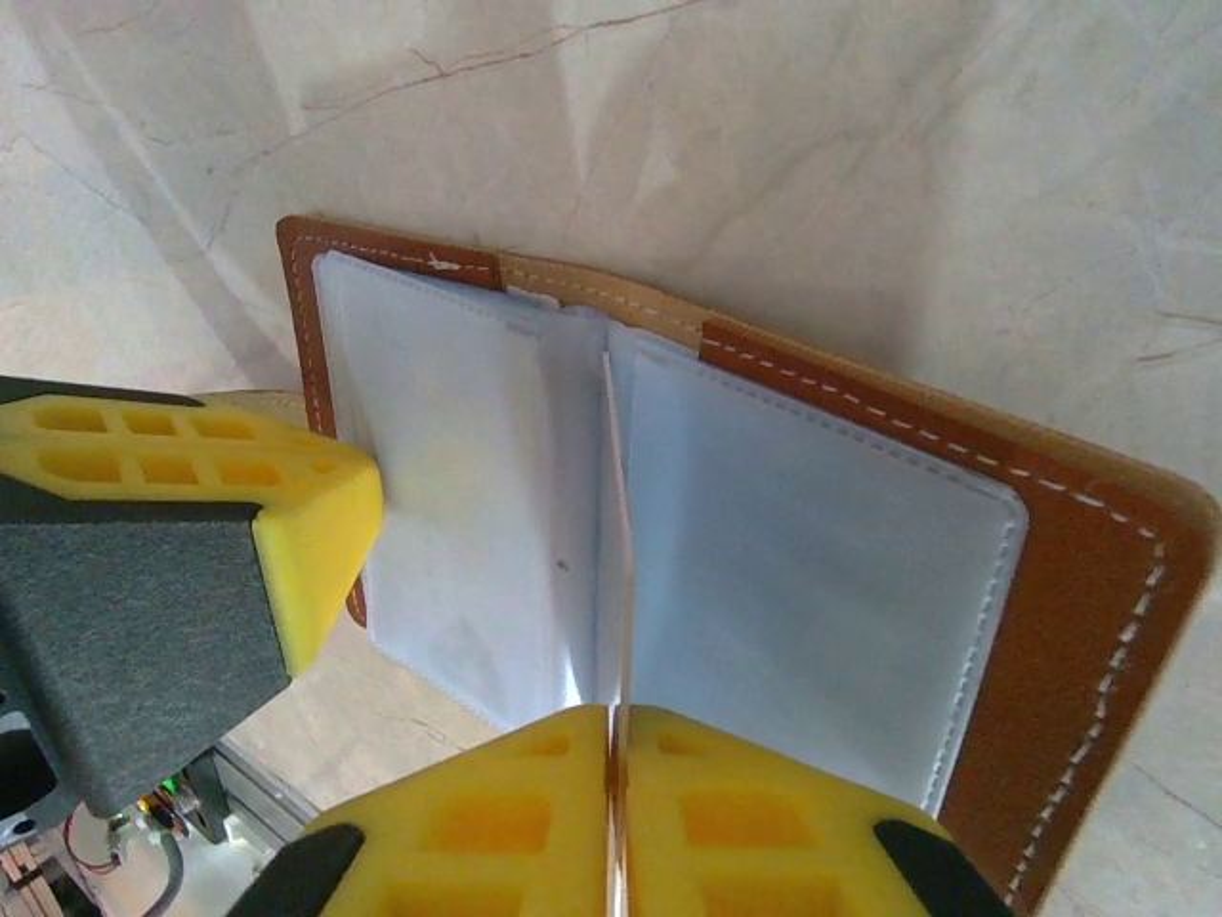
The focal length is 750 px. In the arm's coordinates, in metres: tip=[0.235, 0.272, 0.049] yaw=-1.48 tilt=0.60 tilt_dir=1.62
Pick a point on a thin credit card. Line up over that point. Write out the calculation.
Thin credit card: at (611, 516)
Going straight down, the gripper lands at: (714, 630)
Error right in the picture ≈ -0.019 m
Error up in the picture ≈ 0.015 m
Picture right, in the arm's axes = (cos(yaw), sin(yaw)) = (cos(-1.48), sin(-1.48)) = (0.091, -0.996)
Picture up, in the arm's axes = (-sin(yaw), cos(yaw)) = (0.996, 0.091)
Move = error right * picture right + error up * picture up = -0.019 * (0.091, -0.996) + 0.015 * (0.996, 0.091) = (0.013, 0.020) m
Target = tip + move = (0.235, 0.272) + (0.013, 0.020) = (0.248, 0.292) m
Distance to move = sqrt(0.013^2 + 0.020^2) = 0.024 m
Already lined up (within 0.02 m)? 0.024 >= 0.02, so no
